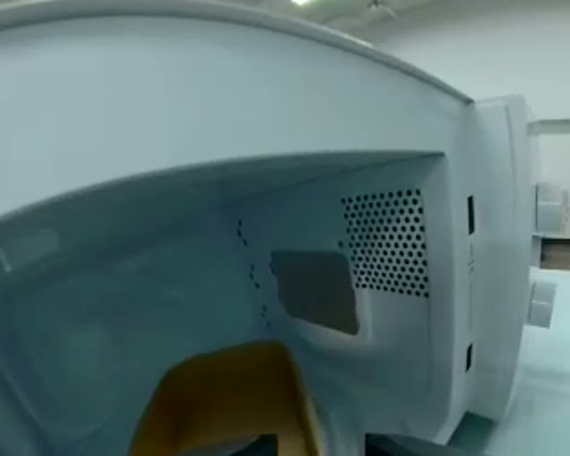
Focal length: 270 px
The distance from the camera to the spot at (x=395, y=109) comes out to 9.4 centimeters.
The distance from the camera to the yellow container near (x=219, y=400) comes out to 20.9 centimeters.
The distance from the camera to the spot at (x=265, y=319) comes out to 32.1 centimeters.
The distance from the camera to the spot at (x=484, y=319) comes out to 15.1 centimeters.
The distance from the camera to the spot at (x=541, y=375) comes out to 18.1 centimeters.
